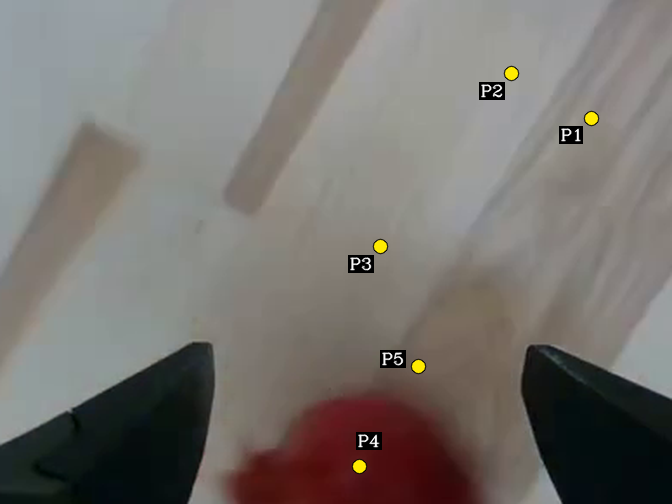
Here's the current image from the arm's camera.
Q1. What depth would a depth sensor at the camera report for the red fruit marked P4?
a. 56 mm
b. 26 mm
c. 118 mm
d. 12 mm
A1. c

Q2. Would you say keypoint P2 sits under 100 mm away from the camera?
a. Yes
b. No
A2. b

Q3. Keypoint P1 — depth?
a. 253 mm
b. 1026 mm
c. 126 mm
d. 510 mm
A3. c

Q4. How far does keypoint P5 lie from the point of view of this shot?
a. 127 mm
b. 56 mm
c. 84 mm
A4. a

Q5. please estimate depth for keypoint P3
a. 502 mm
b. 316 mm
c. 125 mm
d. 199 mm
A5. c

